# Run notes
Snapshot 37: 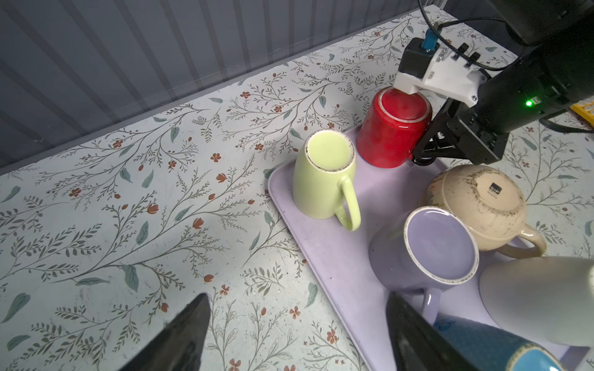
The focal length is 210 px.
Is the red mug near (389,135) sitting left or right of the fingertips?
Right
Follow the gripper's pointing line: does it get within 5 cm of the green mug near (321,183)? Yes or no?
Yes
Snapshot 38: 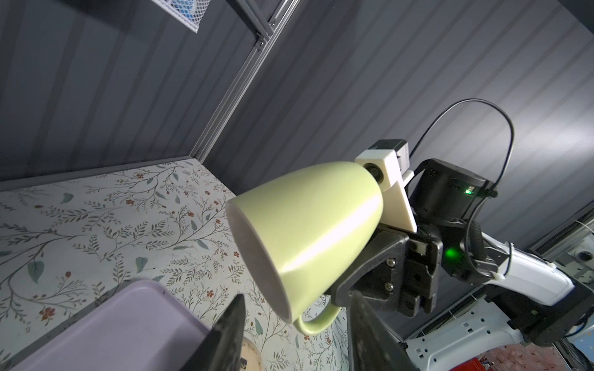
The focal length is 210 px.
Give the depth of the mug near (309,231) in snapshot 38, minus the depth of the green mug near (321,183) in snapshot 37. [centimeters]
-12 cm
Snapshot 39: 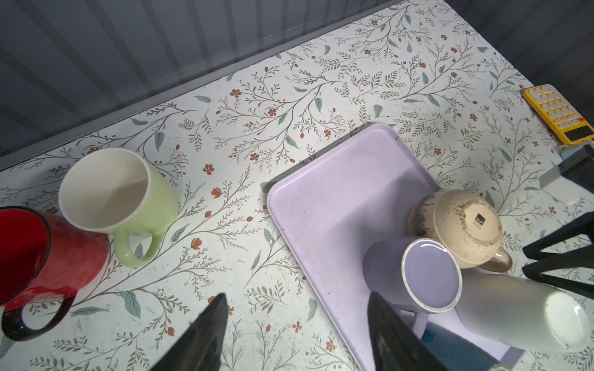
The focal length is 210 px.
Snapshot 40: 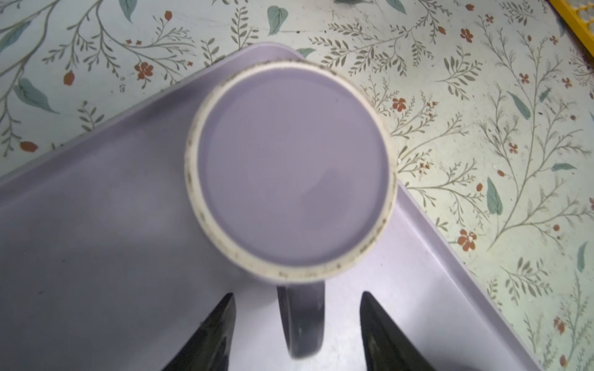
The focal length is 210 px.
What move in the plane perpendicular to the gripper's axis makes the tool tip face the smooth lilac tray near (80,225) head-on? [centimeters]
Left: 13 cm, up: 1 cm
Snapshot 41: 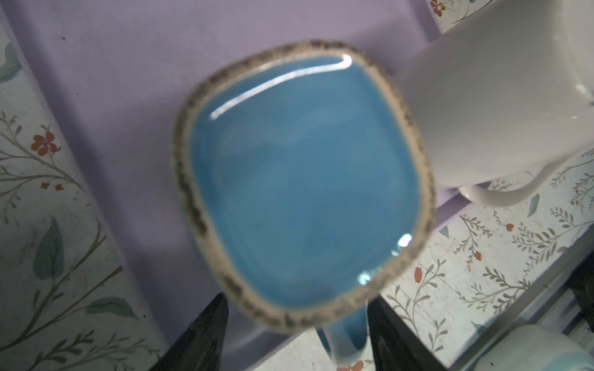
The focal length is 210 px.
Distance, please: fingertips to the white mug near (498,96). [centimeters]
11 cm
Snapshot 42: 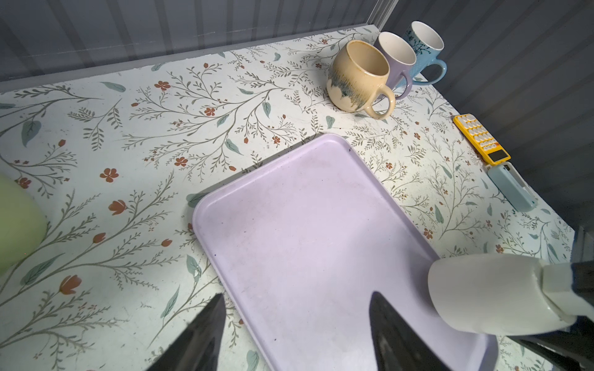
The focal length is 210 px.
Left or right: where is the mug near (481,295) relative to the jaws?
Right
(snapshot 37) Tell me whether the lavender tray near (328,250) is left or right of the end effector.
Right
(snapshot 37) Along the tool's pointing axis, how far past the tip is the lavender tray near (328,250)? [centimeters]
16 cm
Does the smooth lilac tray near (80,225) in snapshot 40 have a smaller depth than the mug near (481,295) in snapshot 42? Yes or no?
Yes
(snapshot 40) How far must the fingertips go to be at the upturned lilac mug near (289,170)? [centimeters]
6 cm
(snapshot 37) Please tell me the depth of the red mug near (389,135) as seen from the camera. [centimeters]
29 cm
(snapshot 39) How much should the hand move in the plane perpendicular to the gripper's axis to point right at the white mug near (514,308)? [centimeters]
Right: 25 cm, down: 14 cm
